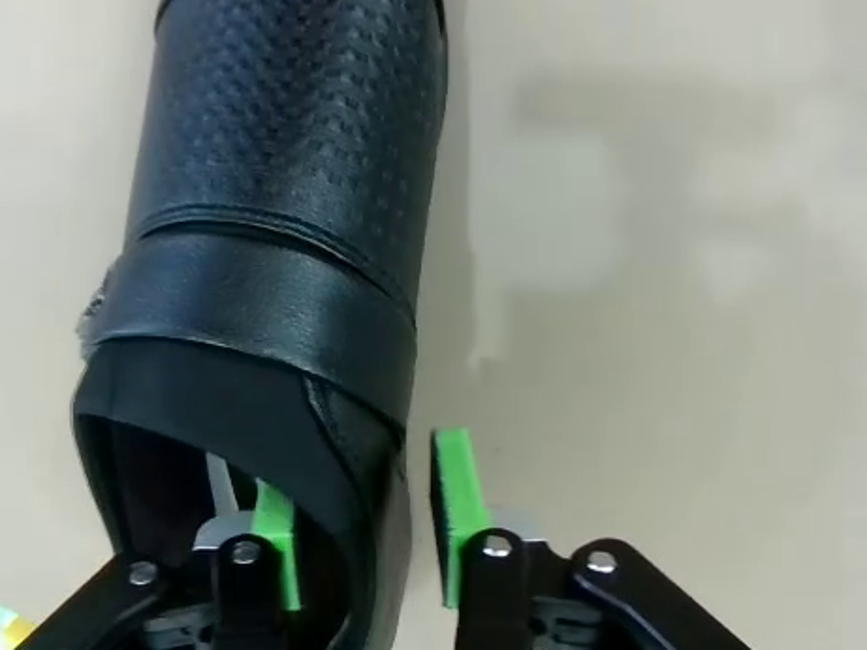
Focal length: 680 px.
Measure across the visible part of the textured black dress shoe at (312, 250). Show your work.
Physical span ≈ 6.0 cm
Opposite edges: (127, 236), (419, 259)
Span in the image = √((419 - 127)² + (259 - 236)²) = 293 px
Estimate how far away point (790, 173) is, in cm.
16.5
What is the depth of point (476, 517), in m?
0.109
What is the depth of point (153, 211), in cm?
13.1
